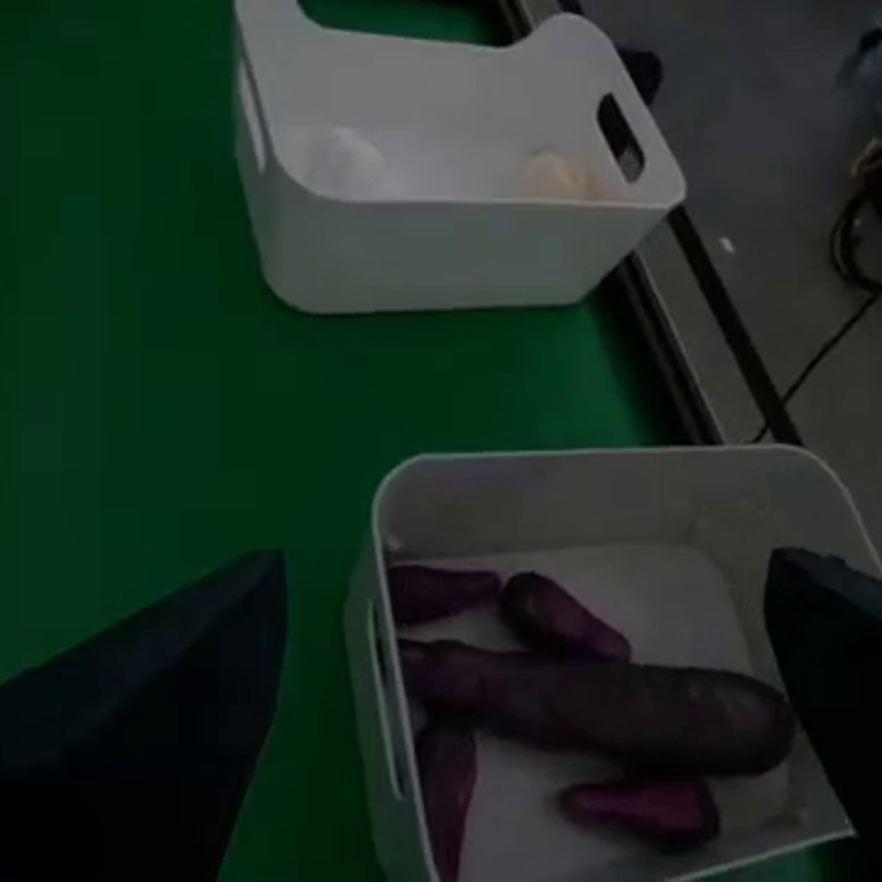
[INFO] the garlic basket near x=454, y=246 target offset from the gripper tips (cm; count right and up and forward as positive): (-1.3, 1.6, 25.7)
